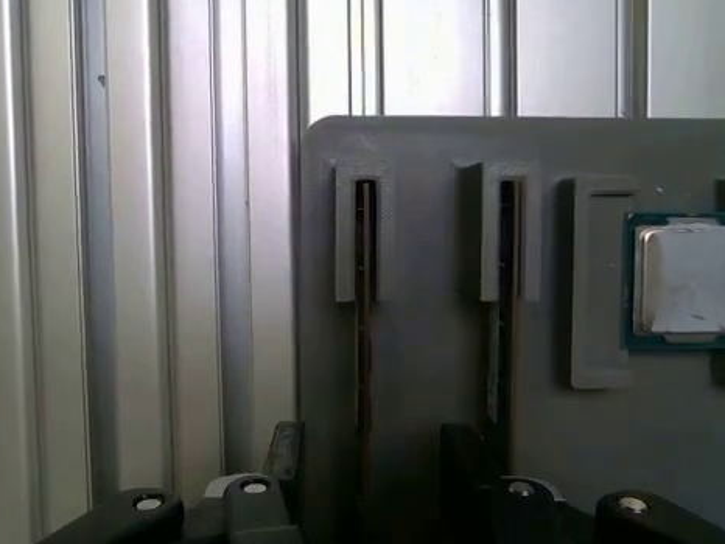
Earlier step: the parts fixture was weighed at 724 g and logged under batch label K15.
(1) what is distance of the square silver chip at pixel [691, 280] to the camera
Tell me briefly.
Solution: 16.9 cm or so.
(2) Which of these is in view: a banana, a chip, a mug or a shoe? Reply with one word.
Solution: Chip
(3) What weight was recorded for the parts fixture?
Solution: The parts fixture was recorded at 724 g.
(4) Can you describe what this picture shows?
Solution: A gripper's open jaws are in front of a grey holder with two thin boards standing in slots and a square chip on the right, all on a ribbed metal surface.
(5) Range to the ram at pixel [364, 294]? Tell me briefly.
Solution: Looks like 16.7 cm.
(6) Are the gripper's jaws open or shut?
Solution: Open
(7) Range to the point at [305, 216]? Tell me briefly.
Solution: About 17.3 cm from the camera.
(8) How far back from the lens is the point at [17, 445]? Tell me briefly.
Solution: 17.7 cm.
